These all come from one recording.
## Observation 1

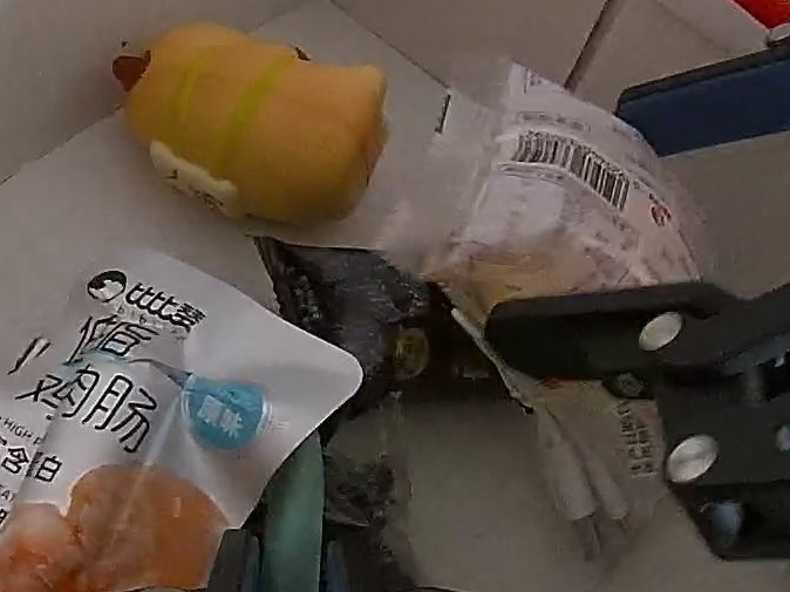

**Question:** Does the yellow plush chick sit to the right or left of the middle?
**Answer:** left

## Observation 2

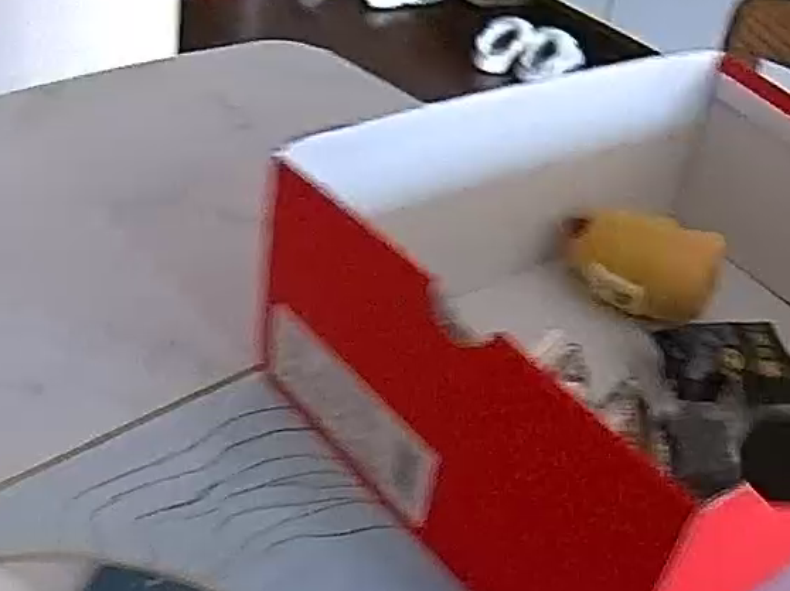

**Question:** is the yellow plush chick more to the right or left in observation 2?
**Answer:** right

